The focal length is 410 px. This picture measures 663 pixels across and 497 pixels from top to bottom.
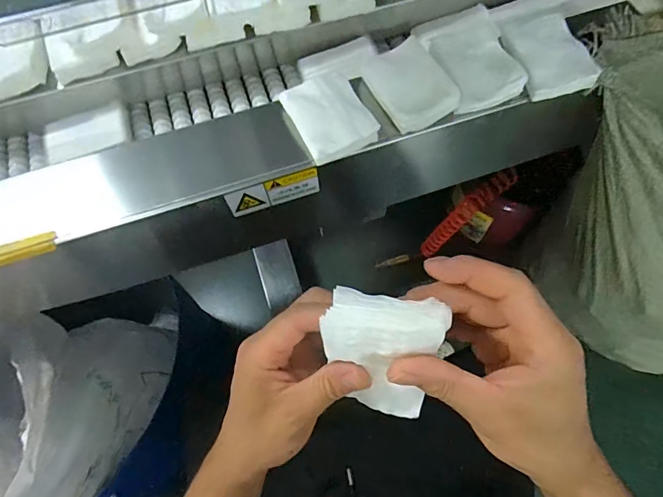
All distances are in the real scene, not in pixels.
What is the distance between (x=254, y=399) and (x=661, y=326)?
76.1 centimetres

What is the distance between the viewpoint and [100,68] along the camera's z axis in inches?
19.99

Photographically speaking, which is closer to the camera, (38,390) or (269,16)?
(269,16)

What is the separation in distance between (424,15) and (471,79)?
0.249m

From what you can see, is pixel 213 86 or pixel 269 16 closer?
pixel 269 16

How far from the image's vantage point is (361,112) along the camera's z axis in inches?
17.37

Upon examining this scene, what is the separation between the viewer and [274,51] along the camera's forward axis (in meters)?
0.599

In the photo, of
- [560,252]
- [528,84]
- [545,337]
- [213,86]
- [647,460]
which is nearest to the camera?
[545,337]

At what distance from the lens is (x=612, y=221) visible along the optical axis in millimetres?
607

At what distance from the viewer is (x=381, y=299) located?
25.0 centimetres

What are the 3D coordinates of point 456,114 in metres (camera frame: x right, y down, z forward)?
(0.137, -0.147, 0.454)

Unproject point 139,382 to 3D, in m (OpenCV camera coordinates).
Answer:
(-0.375, 0.261, 0.808)

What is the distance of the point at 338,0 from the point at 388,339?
44.9 centimetres

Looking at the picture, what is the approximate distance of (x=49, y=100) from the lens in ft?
1.702

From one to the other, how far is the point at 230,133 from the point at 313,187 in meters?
0.139

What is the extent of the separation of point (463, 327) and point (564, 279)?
68.6 centimetres

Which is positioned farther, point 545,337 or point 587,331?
point 587,331

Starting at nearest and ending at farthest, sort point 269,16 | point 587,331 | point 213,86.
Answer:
point 269,16 → point 213,86 → point 587,331

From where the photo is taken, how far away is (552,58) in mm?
454

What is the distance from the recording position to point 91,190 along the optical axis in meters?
0.523

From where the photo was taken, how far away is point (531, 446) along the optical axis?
0.239 meters

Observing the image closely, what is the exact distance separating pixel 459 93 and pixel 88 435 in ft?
2.267

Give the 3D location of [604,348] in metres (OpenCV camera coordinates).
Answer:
(0.624, 0.229, 0.948)
